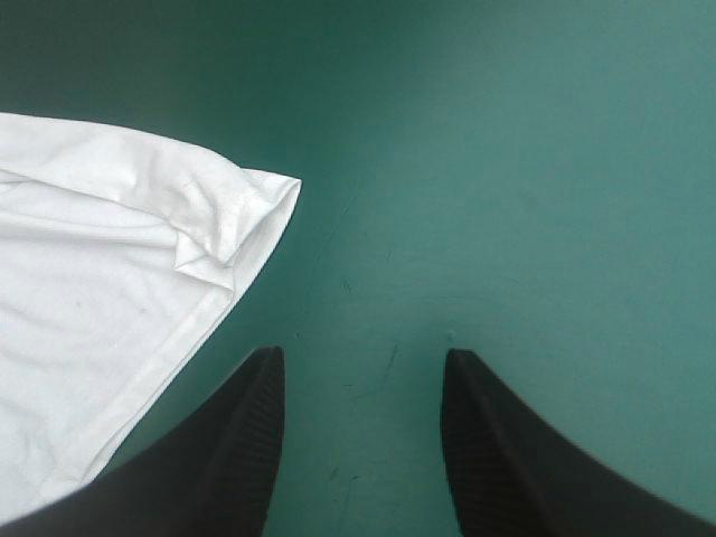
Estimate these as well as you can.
Query: delta depth the surface at (224,134) vs the surface at (712,114)? (in centimeters) Reply in plain English.
Result: The depth offset of the surface at (224,134) relative to the surface at (712,114) is 5.5 cm.
Query: does the surface at (425,512) sit closer to the lens than the surface at (150,163) does
True or false?
Result: True.
Query: Distance of the surface at (630,133) from the lens? (in centimeters) Reply in plain English.
Result: From the lens, the surface at (630,133) is about 36.1 cm away.
Query: how far away is the surface at (207,217) from the camera in this shot
(in centimeters) Reply in plain English.
Result: The surface at (207,217) has a depth from the camera of 39.9 cm.
Query: Distance of the surface at (712,114) relative to the surface at (224,134)? (in centimeters) Reply in plain English.
Result: In the real scene, the surface at (224,134) and the surface at (712,114) are separated by 32.7 cm, point to point.
